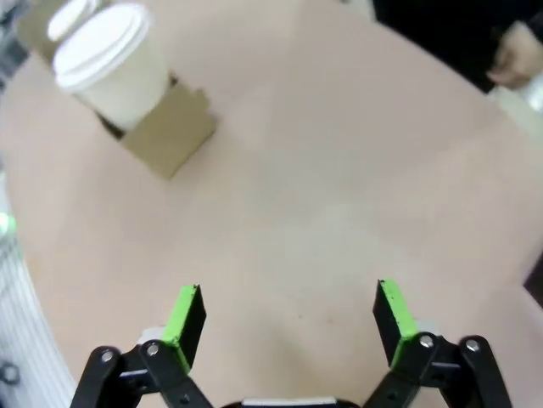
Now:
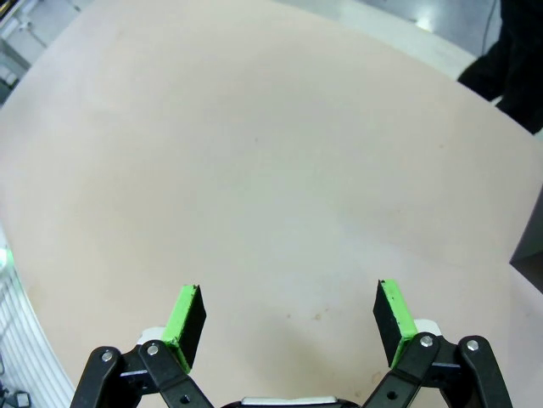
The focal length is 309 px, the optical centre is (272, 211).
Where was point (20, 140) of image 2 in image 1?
[35, 109]
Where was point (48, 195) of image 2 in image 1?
[58, 167]
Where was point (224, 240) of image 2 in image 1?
[234, 232]
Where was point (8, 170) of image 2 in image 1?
[20, 138]
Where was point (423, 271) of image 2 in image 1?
[432, 285]
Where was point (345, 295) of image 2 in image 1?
[352, 301]
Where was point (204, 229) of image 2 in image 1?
[216, 219]
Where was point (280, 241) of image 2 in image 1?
[292, 239]
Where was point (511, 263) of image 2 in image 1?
[517, 286]
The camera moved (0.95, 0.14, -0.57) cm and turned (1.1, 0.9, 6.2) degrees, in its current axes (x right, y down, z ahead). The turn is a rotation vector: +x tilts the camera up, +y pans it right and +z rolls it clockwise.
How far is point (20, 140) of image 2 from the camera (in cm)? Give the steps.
Match in image 1: (35, 109)
Lens distortion: too large to triangulate
Depth ~ 48.3 cm
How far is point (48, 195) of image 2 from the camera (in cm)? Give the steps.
Match in image 1: (58, 167)
Lens distortion: too large to triangulate
Depth ~ 40.2 cm
